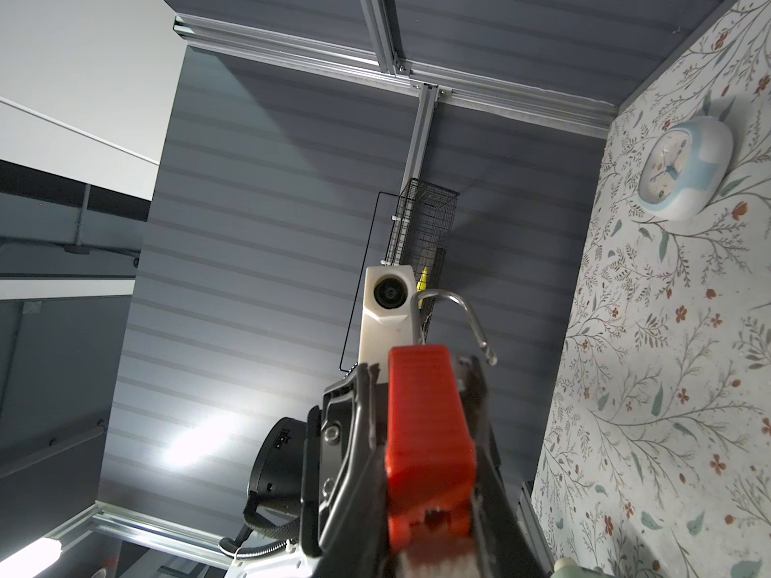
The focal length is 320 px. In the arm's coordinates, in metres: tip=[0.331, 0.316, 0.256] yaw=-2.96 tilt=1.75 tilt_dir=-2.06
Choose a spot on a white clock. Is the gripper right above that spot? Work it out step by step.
White clock: pixel (690, 155)
Spot straight below the gripper: right of the image
Gap right in the image ≈ 0.278 m, after correcting for the viewing angle (in raw pixels, the point is left of the landing spot)
Gap up in the image ≈ 0.183 m
Image right, in the arm's axes = (cos(yaw), sin(yaw)) = (cos(-2.96), sin(-2.96)) = (-0.984, -0.181)
Image up, in the arm's axes = (-sin(yaw), cos(yaw)) = (0.181, -0.984)
Move = gap right × image right + gap up × image up = 0.278 × (-0.984, -0.181) + 0.183 × (0.181, -0.984) = (-0.240, -0.230) m
Goal = tip + move = (0.331, 0.316) + (-0.240, -0.230) = (0.091, 0.086) m
Length of the move = √((-0.240)² + (-0.230)²) = 0.332 m
Lined up (within 0.02 m)? 0.332 ≥ 0.02, so no
